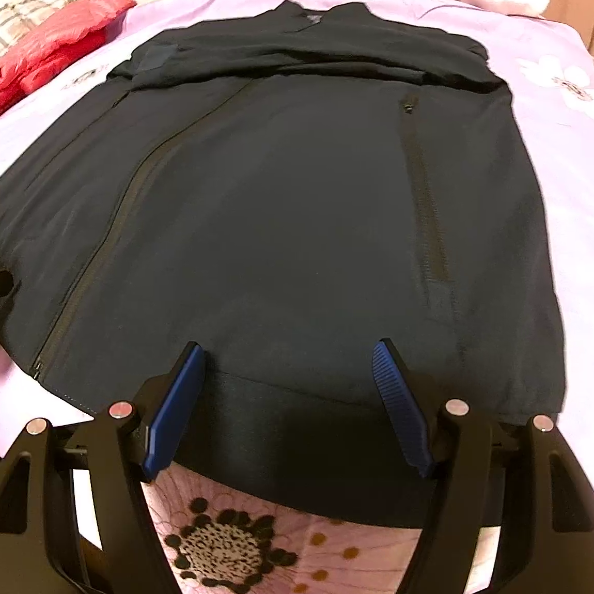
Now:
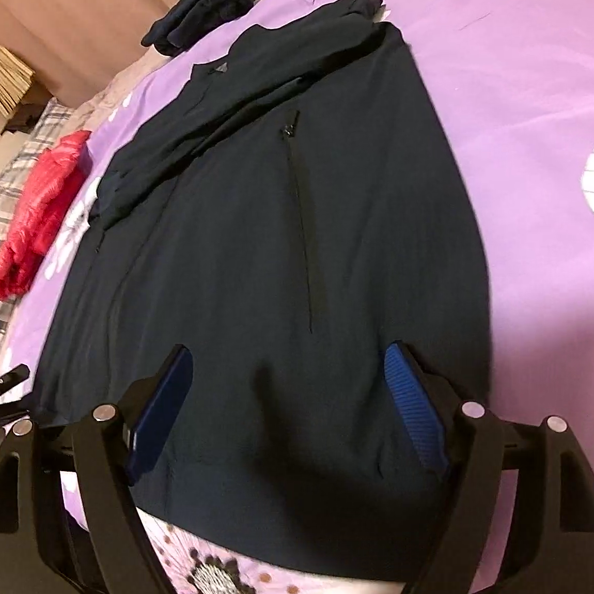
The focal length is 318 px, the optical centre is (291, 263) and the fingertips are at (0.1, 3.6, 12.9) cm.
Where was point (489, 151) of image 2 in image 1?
[566, 222]
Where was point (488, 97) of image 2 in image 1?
[568, 185]
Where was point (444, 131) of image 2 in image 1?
[541, 192]
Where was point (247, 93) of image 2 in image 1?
[371, 54]
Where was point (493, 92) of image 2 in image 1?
[571, 184]
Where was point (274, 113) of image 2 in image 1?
[393, 86]
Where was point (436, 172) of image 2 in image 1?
[531, 217]
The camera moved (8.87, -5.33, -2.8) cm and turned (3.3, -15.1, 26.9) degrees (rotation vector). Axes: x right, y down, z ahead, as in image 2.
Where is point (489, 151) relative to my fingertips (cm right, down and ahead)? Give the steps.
Match in image 1: (566, 222)
Lens distortion: too large to triangulate
Depth ≈ 14.3 cm
Right of the camera ≈ 11.0 cm
Down from the camera ≈ -6.2 cm
From the fingertips = (right, down, depth) − fingertips = (11.0, -6.2, 14.3) − (0.1, 3.6, 12.9) = (10.9, -9.8, 1.4) cm
Between the fingers? no
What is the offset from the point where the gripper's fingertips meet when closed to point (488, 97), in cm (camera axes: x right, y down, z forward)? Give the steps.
Match in image 1: (568, 185)
Lens distortion: too large to triangulate
Depth ≈ 16.0 cm
Right of the camera ≈ 13.1 cm
Down from the camera ≈ -11.0 cm
From the fingertips = (right, down, depth) − fingertips = (13.1, -11.0, 16.0) − (0.1, 3.6, 12.9) = (13.0, -14.6, 3.1) cm
Between the fingers? no
